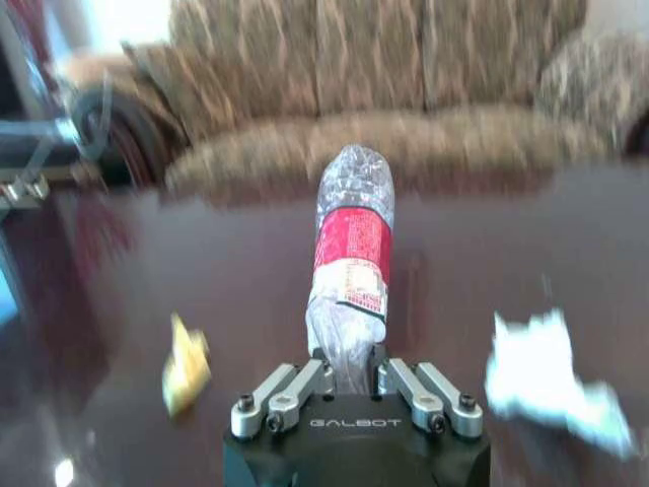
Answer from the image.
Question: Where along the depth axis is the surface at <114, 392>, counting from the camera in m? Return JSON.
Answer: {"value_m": 0.36}

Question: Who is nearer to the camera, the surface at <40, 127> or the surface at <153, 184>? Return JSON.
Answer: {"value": "surface at <153, 184>"}

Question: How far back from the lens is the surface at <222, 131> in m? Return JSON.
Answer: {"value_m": 1.45}

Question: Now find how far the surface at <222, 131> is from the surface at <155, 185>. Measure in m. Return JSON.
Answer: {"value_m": 0.34}

